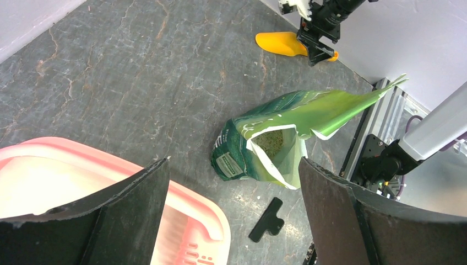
Q: Seen from the wrist camera, if the gripper carried a box over to the black clip @ <267, 220>, which way would the gripper move, left or right?
A: Right
Q: Which side of the black clip @ <267, 220> is its near side to the gripper, left or right, as the camera sees it?
A: Left
